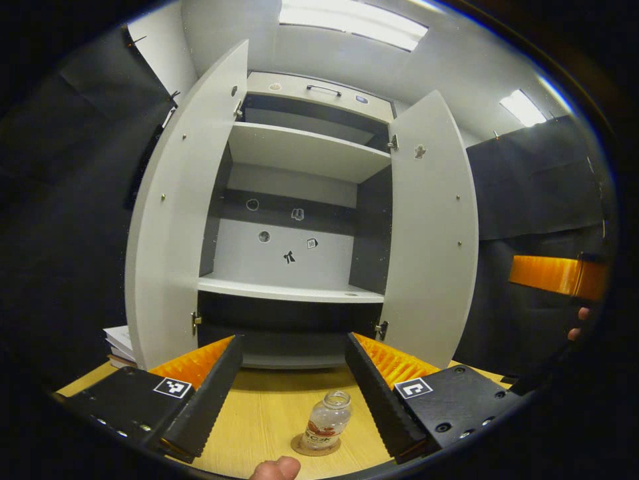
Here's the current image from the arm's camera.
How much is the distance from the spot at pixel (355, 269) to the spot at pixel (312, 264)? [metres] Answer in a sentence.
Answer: The real-world distance between the spot at pixel (355, 269) and the spot at pixel (312, 264) is approximately 0.150 metres.
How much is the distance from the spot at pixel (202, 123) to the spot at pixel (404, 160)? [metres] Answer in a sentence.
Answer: The real-world distance between the spot at pixel (202, 123) and the spot at pixel (404, 160) is approximately 0.488 metres.
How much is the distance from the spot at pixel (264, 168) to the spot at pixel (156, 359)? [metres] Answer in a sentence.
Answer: The real-world distance between the spot at pixel (264, 168) and the spot at pixel (156, 359) is approximately 0.698 metres.
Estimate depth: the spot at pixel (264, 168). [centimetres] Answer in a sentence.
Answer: The spot at pixel (264, 168) has a depth from the camera of 69.1 centimetres.
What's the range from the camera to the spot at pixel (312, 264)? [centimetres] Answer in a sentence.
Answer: The estimated depth of the spot at pixel (312, 264) from the camera is 72.9 centimetres.
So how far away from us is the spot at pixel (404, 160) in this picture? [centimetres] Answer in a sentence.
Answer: From the viewpoint of this photo, the spot at pixel (404, 160) is 50.9 centimetres away.
